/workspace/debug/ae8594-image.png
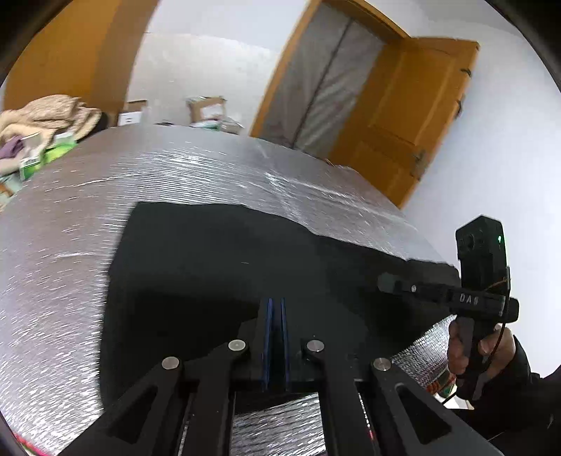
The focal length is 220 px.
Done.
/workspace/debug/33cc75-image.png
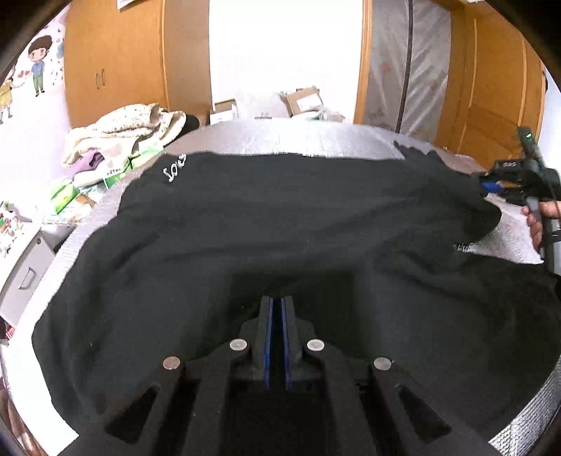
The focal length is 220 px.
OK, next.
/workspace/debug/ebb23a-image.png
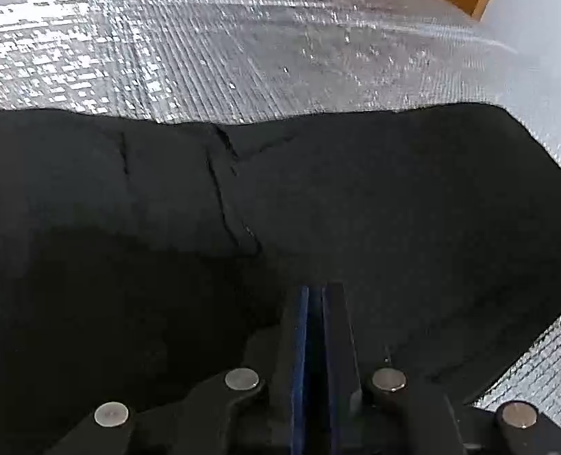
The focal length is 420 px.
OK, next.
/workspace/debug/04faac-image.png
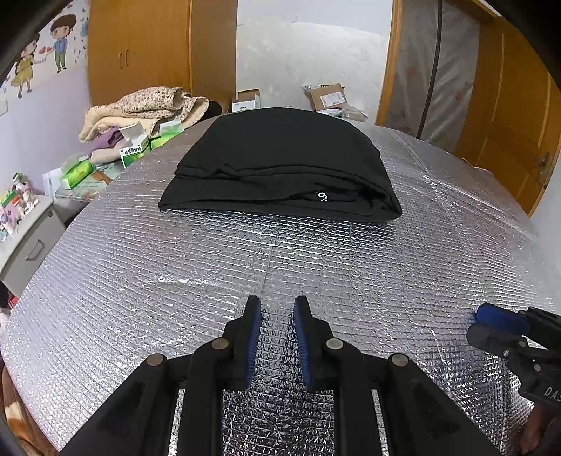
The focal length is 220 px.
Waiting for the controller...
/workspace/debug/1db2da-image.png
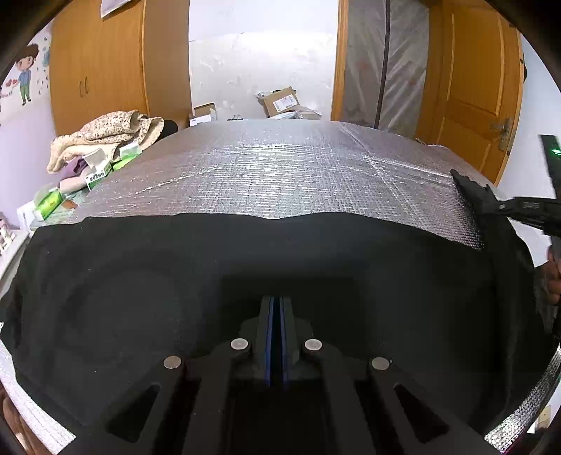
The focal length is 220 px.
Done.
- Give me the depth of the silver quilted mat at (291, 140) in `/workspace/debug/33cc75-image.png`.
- Close to 347 mm.
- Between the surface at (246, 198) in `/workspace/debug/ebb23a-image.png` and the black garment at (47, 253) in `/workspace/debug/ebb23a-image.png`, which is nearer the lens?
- Should be the black garment at (47, 253) in `/workspace/debug/ebb23a-image.png`.
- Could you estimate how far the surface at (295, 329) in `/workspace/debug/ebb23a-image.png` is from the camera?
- Depth: 97 mm.
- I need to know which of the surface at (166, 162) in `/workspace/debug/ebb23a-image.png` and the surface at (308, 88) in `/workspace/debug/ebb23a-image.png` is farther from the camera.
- The surface at (308, 88) in `/workspace/debug/ebb23a-image.png` is farther.
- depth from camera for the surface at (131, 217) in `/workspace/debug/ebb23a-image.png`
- I'd estimate 133 mm.
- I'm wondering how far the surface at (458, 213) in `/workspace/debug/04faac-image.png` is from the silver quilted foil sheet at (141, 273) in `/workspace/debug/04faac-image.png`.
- They're about 365 mm apart.
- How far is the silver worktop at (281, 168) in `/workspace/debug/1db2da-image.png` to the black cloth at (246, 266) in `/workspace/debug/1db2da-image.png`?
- 180 mm or so.
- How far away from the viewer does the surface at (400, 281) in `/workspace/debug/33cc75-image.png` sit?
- Roughly 137 mm.
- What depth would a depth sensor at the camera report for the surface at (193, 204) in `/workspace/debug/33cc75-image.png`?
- Depth: 186 mm.
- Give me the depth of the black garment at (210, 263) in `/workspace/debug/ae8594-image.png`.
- 182 mm or so.
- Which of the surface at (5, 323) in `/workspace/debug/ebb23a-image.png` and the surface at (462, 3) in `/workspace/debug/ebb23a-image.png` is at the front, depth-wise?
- The surface at (5, 323) in `/workspace/debug/ebb23a-image.png` is closest.
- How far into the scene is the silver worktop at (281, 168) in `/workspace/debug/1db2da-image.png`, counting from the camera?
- Estimated at 269 mm.
